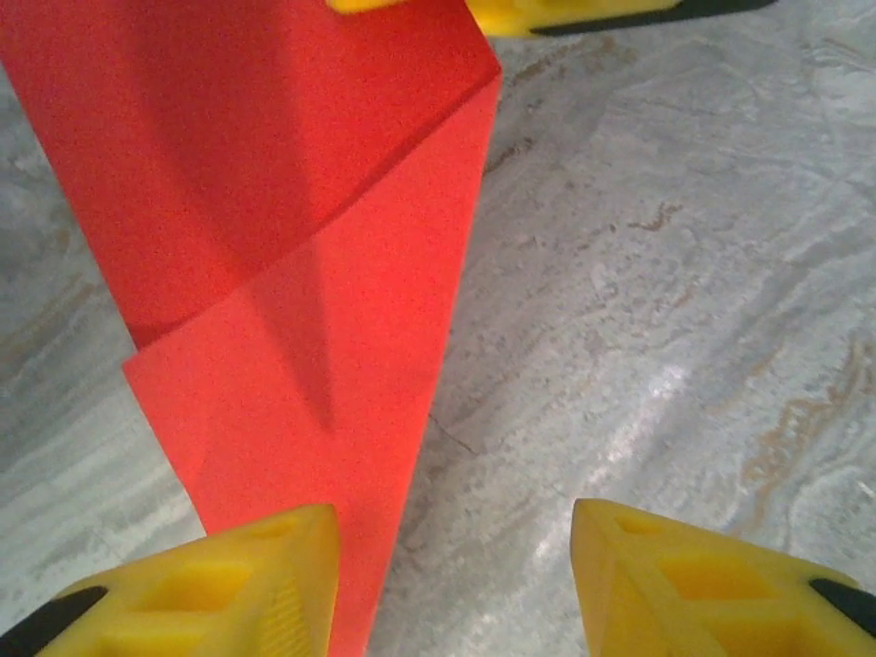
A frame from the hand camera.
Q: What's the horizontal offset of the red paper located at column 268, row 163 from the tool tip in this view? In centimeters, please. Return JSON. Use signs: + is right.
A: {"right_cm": -4.1}
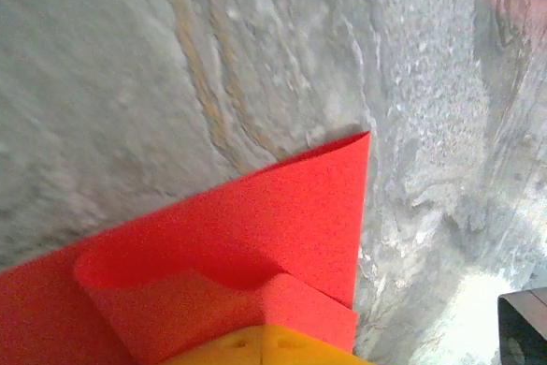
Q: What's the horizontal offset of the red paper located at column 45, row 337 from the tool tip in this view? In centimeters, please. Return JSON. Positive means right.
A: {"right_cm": -3.4}
